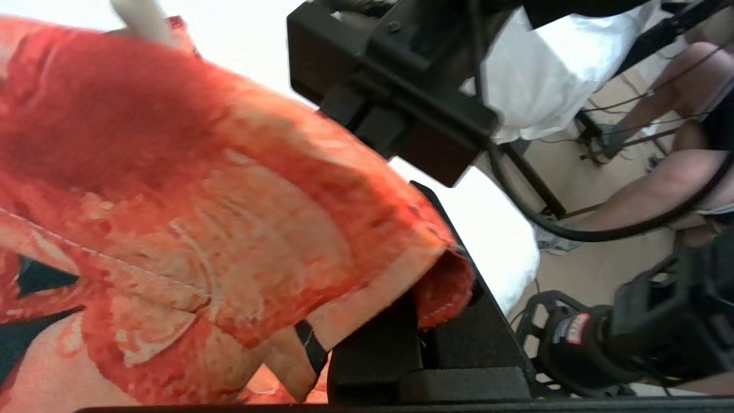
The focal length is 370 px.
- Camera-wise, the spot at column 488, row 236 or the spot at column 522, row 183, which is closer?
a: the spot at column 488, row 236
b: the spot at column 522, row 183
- a
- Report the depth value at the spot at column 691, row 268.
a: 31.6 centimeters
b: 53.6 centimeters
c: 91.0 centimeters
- a
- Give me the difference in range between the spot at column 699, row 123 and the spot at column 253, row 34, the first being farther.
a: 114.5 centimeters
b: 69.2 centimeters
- b
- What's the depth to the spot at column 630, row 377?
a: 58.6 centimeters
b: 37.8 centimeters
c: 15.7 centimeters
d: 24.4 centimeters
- b
